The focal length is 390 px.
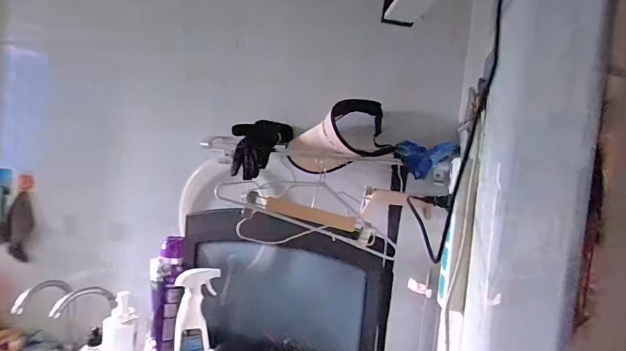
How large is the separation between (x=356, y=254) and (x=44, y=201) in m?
1.138

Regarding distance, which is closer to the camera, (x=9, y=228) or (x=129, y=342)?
(x=129, y=342)

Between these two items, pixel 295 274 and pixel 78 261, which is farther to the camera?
pixel 78 261

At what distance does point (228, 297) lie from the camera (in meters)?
1.116

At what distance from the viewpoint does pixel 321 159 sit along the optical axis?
0.892 metres

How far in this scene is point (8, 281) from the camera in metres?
1.305

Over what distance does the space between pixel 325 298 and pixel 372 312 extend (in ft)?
0.432

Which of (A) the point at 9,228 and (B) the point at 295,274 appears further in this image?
(A) the point at 9,228

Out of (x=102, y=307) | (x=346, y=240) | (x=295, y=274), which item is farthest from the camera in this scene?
(x=102, y=307)

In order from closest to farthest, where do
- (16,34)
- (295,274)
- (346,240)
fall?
(346,240), (295,274), (16,34)

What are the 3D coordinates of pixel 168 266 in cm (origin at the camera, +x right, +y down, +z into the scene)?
(-38.3, 24.0, 103.4)

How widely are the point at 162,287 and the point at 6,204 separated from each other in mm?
736

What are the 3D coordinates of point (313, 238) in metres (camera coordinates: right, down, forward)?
(0.001, 0.157, 0.977)

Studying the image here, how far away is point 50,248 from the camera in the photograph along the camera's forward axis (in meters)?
1.360

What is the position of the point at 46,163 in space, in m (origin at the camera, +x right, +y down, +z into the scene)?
(-0.932, -0.040, 1.364)

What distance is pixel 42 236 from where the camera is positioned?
135.5cm

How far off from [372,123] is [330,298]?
0.450 meters

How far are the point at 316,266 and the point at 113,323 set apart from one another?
19.53 inches

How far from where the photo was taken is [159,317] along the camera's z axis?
3.375ft

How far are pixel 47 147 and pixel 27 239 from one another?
1.063ft

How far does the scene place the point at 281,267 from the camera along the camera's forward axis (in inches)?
41.64

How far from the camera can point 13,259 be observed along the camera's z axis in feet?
4.342

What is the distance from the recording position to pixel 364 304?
90.9 centimetres
